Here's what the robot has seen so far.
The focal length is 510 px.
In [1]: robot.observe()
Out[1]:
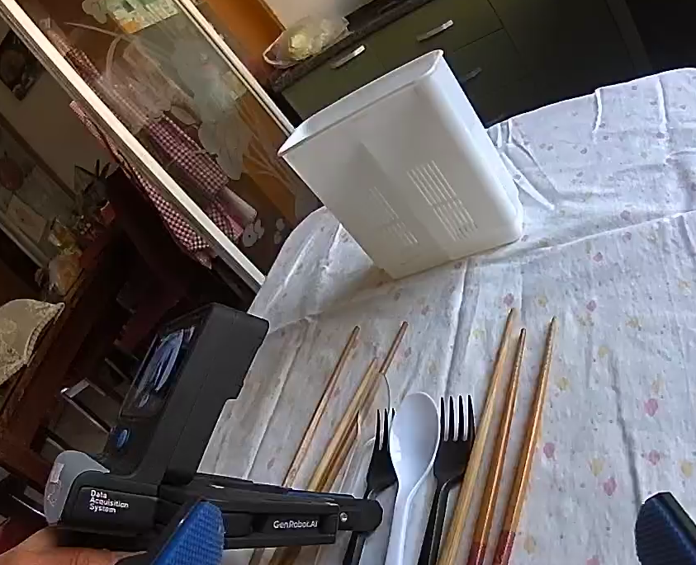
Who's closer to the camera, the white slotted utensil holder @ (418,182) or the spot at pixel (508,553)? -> The spot at pixel (508,553)
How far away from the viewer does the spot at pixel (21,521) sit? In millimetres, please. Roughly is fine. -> 1790 mm
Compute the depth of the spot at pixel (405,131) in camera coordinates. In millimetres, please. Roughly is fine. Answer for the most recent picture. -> 350 mm
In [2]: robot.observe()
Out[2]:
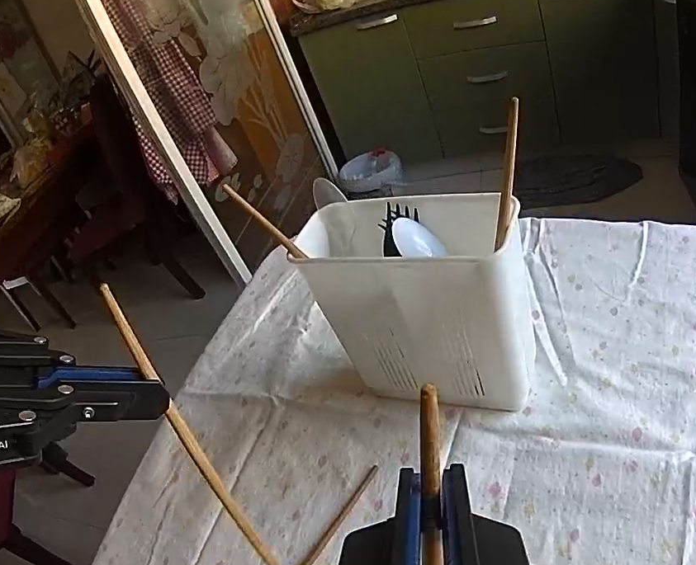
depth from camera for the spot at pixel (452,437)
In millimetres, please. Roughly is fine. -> 363 mm
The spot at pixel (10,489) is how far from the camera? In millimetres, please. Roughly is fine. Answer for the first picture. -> 1772 mm
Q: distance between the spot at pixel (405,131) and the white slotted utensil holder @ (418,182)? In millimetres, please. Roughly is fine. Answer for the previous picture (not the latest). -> 45 mm
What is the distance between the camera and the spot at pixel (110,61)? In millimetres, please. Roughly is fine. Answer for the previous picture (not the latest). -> 1240 mm
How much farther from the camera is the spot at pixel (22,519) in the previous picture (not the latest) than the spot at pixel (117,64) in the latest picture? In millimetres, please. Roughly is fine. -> 804 mm
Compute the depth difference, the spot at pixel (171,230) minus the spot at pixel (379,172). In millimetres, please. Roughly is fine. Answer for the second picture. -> 542 mm
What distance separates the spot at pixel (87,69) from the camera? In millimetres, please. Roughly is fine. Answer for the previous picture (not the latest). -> 1159 mm
